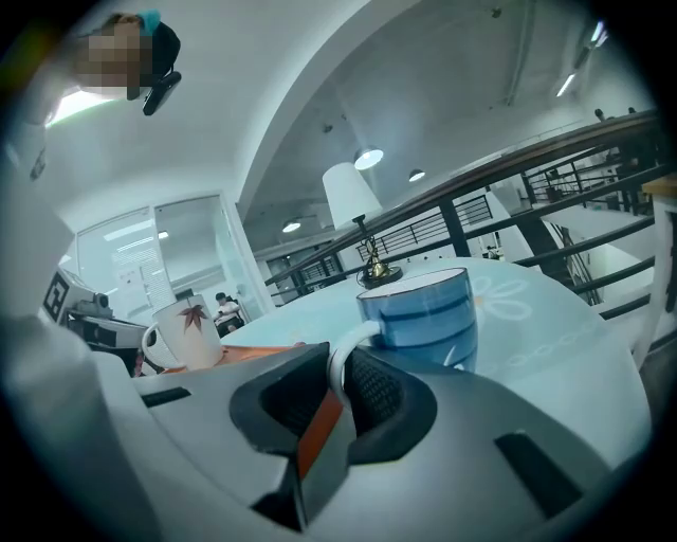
From the camera's point of view, is the spot at (x=315, y=205) or the blue cup farther away? Reply in plain English. Not visible? Then just say 'N/A'. The spot at (x=315, y=205) is the farther one.
Is a white lamp visible? Yes or no? yes
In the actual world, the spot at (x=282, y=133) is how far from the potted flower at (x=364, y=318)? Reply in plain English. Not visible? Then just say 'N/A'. N/A
Using depth, how far is the spot at (x=263, y=220) from the spot at (x=358, y=357)? Reply in plain English. Estimated: 4.85 m.
Next, the distance between the spot at (x=263, y=296) and the spot at (x=231, y=151). Reply in plain English. About 2.19 m, straight-line.
